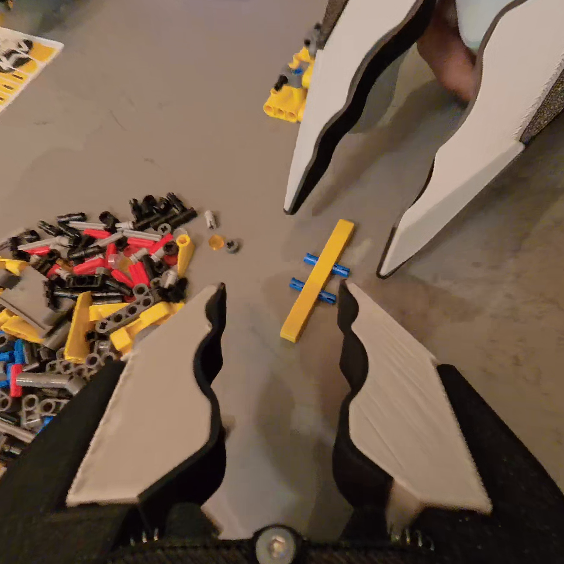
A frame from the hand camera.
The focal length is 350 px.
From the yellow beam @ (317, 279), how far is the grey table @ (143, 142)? 15.4 cm
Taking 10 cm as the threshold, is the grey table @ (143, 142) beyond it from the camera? yep
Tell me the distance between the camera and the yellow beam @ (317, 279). 17.5 cm
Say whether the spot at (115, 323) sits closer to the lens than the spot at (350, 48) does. nope
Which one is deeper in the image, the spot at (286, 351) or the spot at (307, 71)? the spot at (307, 71)
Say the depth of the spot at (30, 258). 20.2 cm
